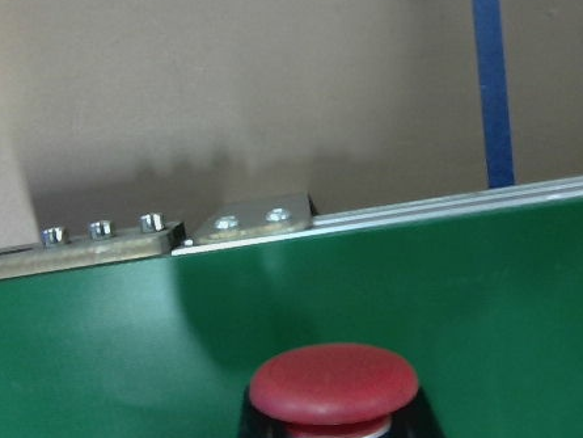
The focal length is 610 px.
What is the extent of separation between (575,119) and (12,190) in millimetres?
216

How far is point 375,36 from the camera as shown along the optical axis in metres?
0.222

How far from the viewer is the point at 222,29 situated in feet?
0.733

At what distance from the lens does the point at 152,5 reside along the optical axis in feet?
0.730

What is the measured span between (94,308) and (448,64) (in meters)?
0.149

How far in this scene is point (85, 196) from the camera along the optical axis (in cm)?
23.5

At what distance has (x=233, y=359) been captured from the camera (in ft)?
0.578

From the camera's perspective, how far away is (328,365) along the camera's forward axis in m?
0.149

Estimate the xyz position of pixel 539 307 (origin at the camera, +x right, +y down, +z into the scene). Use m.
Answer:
(0.070, 0.025, 0.172)

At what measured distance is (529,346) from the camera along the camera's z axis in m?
0.174

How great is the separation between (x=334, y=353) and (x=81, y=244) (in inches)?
3.04

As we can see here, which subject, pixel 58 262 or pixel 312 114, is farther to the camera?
pixel 312 114

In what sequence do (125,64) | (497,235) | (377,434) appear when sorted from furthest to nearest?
(125,64) → (497,235) → (377,434)

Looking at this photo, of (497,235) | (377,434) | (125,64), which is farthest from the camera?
(125,64)

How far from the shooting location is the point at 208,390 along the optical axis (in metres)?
0.178

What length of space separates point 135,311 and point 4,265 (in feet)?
0.127

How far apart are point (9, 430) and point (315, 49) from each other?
161 mm

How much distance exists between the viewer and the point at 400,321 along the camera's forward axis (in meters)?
0.173

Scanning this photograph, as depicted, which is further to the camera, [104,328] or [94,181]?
[94,181]

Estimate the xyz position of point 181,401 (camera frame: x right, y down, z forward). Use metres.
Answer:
(-0.032, 0.053, 0.179)

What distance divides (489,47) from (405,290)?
0.106m

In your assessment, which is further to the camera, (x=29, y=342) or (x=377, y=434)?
(x=29, y=342)

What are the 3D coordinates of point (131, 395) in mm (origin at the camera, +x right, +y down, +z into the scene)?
(-47, 51, 179)
